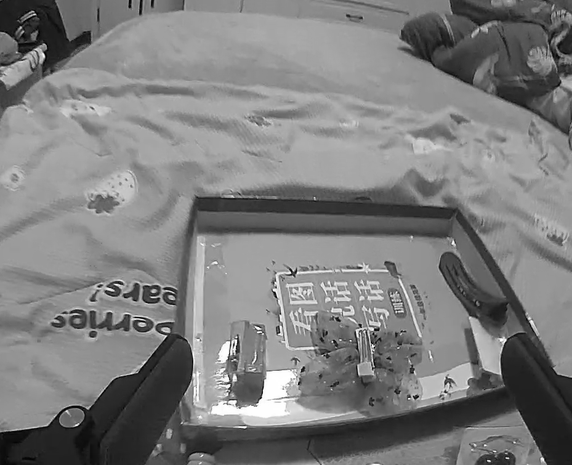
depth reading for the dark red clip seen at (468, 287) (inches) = 14.2
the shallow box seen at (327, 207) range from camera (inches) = 15.6
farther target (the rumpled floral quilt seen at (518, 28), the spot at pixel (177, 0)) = spot at pixel (177, 0)
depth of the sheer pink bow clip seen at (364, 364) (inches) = 10.0
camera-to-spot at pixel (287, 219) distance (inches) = 15.6
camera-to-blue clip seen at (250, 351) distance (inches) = 10.1
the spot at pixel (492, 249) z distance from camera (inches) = 16.2
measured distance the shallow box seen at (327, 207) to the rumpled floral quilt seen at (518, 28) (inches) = 44.6
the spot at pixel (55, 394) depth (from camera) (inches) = 8.9
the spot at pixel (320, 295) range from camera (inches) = 13.3
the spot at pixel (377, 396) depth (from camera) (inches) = 9.7
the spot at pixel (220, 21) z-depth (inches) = 50.0
